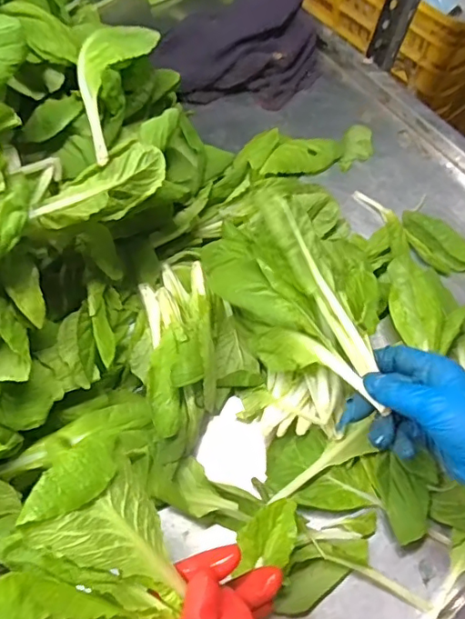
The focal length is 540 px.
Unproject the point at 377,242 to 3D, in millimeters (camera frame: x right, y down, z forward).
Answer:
(150, -70, 552)

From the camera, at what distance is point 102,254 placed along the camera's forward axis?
435 millimetres

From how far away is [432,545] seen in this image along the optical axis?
1.424ft

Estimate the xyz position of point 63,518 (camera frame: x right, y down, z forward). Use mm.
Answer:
(-95, 118, 302)

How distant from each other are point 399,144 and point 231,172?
22.2cm

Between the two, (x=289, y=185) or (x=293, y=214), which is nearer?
(x=293, y=214)

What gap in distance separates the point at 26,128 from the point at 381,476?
39.5 cm

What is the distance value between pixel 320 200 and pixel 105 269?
0.794 feet

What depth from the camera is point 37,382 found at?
0.400 m

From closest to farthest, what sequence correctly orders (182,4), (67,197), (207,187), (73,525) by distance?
(73,525) → (67,197) → (207,187) → (182,4)

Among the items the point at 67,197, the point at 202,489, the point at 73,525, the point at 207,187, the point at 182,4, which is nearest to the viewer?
the point at 73,525

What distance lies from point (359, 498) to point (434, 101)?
26.00 inches

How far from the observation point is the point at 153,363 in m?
0.447

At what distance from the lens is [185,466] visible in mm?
442

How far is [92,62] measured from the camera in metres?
0.403

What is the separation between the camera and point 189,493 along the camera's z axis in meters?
0.434

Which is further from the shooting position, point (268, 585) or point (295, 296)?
point (295, 296)

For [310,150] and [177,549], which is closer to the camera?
[177,549]

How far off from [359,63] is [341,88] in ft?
0.115

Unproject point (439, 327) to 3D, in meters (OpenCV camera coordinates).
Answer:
(0.183, 0.016, 0.470)

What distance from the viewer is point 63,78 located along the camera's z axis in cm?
40.4

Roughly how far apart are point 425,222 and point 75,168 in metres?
0.343

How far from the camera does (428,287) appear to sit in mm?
478
